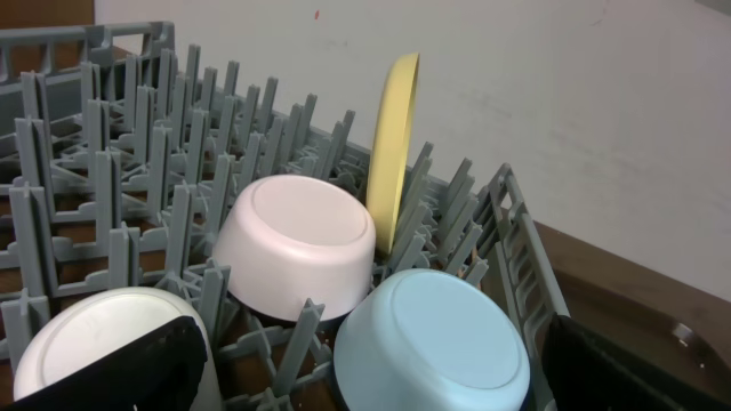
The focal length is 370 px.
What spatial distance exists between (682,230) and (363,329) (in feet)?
2.086

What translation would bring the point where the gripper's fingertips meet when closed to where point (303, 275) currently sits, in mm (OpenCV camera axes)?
(-38, 8, 127)

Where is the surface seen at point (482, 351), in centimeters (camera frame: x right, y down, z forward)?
(6.3, 8.0, 20.3)

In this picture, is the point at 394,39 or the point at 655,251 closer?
the point at 394,39

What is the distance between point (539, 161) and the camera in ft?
1.902

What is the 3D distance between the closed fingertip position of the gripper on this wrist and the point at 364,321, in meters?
0.119

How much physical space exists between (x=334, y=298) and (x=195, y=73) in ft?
1.277

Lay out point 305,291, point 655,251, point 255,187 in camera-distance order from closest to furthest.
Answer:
point 305,291 → point 255,187 → point 655,251

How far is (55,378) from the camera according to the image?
0.118 metres

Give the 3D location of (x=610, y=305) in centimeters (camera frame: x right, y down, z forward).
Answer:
(31.4, 12.9, 47.7)

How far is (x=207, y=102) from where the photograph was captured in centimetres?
45.7

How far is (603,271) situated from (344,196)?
0.479m

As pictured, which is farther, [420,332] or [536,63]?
[536,63]

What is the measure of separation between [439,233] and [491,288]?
10.2cm

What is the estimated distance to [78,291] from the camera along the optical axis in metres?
0.237

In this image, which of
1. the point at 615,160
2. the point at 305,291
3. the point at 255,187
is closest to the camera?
the point at 305,291

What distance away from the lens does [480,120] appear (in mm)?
567

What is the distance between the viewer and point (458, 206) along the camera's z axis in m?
0.431

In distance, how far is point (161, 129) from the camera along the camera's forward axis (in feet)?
0.913

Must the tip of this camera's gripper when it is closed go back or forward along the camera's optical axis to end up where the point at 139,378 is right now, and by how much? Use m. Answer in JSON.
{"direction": "back", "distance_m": 0.019}

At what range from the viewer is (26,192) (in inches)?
7.35

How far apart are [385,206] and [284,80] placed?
0.399 metres

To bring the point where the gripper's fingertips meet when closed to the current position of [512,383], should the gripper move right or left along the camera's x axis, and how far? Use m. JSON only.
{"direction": "right", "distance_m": 0.077}

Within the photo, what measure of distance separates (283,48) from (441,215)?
1.150ft

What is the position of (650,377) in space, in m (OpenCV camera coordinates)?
(0.047, 0.029, 0.061)

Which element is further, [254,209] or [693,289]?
[693,289]

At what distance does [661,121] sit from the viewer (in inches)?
20.62
